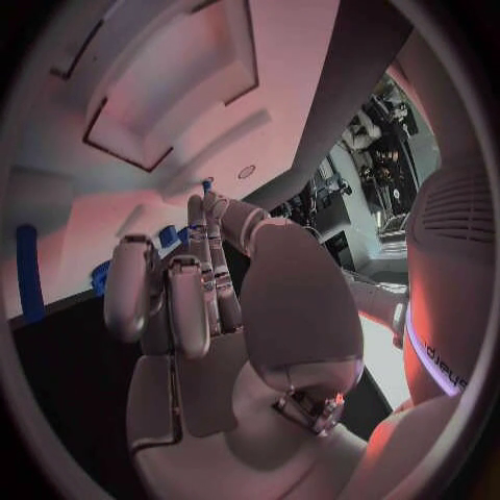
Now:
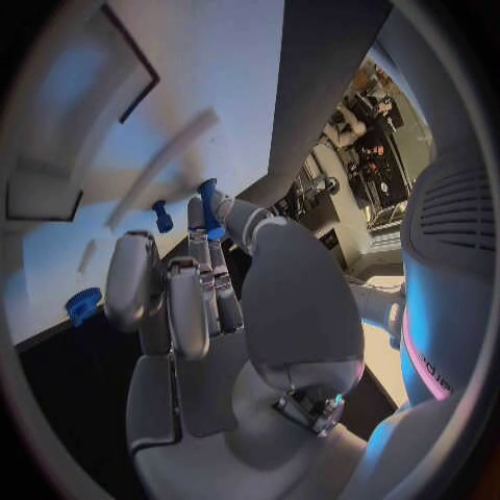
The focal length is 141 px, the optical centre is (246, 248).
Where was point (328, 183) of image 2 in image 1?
[341, 184]
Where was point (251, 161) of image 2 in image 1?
[281, 156]
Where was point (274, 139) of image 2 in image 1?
[302, 138]
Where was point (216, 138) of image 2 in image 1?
[263, 132]
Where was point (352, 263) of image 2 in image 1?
[361, 267]
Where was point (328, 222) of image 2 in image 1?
[339, 224]
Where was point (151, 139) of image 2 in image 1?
[222, 123]
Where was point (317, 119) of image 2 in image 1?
[338, 124]
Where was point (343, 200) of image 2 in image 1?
[354, 203]
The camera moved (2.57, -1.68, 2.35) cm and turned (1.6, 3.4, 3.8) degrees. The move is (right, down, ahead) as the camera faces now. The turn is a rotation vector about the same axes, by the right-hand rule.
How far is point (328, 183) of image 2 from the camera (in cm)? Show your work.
In image 1: (341, 184)
Lens distortion: too large to triangulate
Depth ≈ 127.7 cm
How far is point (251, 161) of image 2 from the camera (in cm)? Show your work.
In image 1: (281, 156)
Lens distortion: too large to triangulate
Depth ≈ 16.1 cm
